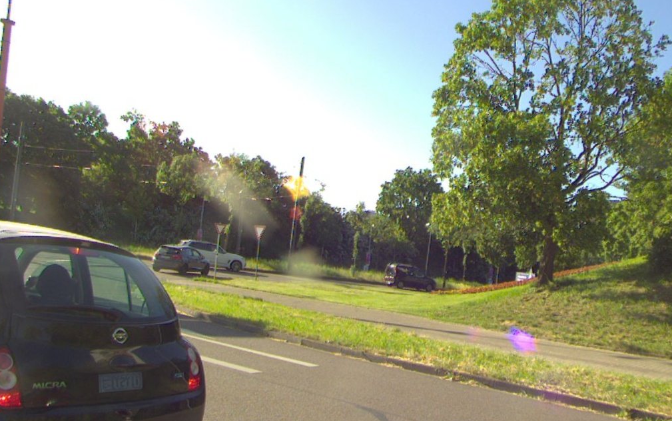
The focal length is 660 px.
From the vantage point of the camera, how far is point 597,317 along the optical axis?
19.2 m

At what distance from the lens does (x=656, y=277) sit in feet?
71.0

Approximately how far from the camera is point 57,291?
15.8 feet

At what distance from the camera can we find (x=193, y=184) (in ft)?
192

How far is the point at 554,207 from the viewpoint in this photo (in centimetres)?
2125

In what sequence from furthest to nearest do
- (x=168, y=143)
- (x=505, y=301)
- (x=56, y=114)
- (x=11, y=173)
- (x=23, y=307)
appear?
(x=168, y=143) → (x=56, y=114) → (x=11, y=173) → (x=505, y=301) → (x=23, y=307)

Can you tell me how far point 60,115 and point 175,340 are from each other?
7752cm

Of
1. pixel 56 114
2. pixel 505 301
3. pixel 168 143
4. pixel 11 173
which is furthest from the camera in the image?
pixel 168 143

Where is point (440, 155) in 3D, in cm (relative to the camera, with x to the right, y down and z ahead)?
(373, -186, 2335)

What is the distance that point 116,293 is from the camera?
4.05 metres

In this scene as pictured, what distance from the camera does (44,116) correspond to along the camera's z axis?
6836cm

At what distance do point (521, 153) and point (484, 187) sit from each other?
6.96 feet

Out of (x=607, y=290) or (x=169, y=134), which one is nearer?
(x=607, y=290)

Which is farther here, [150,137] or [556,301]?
[150,137]

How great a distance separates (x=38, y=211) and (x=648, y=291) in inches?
2576

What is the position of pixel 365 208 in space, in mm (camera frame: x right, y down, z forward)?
(2498, -130, 53057)

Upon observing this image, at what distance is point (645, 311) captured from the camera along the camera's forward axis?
18.7 meters

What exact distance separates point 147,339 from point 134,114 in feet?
256

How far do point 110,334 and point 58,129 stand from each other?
231 feet

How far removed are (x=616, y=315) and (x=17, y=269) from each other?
1849cm

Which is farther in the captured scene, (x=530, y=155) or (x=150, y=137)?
(x=150, y=137)

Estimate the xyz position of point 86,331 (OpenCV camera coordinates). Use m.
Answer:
(-1.42, 0.67, 3.81)

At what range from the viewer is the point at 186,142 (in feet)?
265
